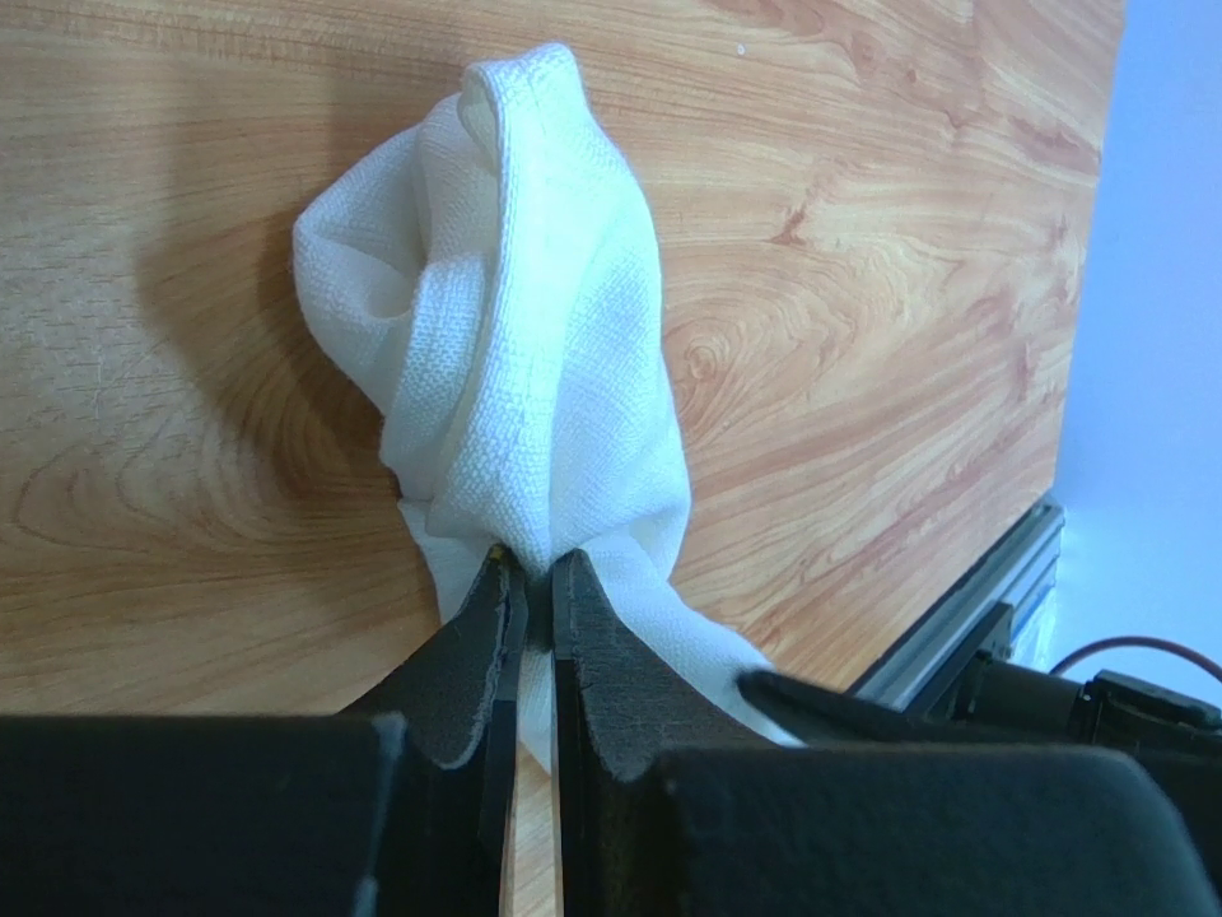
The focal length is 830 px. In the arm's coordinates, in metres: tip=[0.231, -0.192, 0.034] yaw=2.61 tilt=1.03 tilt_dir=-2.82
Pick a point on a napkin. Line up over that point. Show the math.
Napkin: at (539, 326)
Where the gripper would land: (430, 540)
Error right in the image ≈ -0.012 m (measured parallel to the ground, though from here the point appears right of the landing spot)
Error up in the image ≈ 0.043 m
Image right, in the arm's axes = (cos(yaw), sin(yaw)) = (cos(2.61), sin(2.61)) = (-0.862, 0.507)
Image up, in the arm's axes = (-sin(yaw), cos(yaw)) = (-0.507, -0.862)
Move = error right × image right + error up × image up = -0.012 × (-0.862, 0.507) + 0.043 × (-0.507, -0.862) = (-0.011, -0.043) m
Goal = tip + move = (0.231, -0.192) + (-0.011, -0.043) = (0.220, -0.235) m
Length of the move = √((-0.011)² + (-0.043)²) = 0.044 m
Already lined up (within 0.02 m)? 0.044 ≥ 0.02, so no
